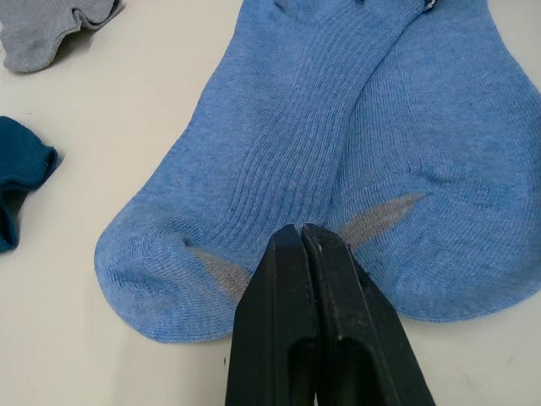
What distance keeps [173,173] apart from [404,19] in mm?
127

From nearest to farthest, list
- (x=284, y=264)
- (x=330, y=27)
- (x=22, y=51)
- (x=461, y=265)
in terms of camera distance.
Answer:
(x=284, y=264), (x=461, y=265), (x=330, y=27), (x=22, y=51)

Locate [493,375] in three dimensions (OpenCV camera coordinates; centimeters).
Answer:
(5.7, 4.4, 8.3)

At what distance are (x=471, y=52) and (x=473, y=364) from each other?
0.398ft

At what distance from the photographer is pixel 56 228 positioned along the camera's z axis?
14.9 centimetres

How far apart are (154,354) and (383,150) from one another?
10.1 cm

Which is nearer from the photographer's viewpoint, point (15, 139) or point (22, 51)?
point (15, 139)

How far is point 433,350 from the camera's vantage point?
87 millimetres

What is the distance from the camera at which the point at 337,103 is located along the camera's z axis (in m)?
0.13

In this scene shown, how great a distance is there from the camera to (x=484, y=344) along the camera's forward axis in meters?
0.09

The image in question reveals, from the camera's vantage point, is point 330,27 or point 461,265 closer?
point 461,265

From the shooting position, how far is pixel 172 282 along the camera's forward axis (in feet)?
0.33

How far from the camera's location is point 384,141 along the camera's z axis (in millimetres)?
119

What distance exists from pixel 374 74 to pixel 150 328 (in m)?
0.13

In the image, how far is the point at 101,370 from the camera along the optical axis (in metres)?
0.11

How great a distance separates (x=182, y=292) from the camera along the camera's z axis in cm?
9.9

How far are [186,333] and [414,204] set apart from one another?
7.9 centimetres

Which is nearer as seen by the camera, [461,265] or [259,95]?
[461,265]

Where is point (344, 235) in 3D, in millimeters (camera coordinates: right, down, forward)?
(24, 11, 104)

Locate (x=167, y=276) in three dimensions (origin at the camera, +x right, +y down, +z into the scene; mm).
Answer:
(-30, 23, 101)

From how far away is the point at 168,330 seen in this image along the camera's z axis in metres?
0.10

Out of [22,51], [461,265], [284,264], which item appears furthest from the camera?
[22,51]

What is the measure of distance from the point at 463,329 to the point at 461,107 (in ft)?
0.26
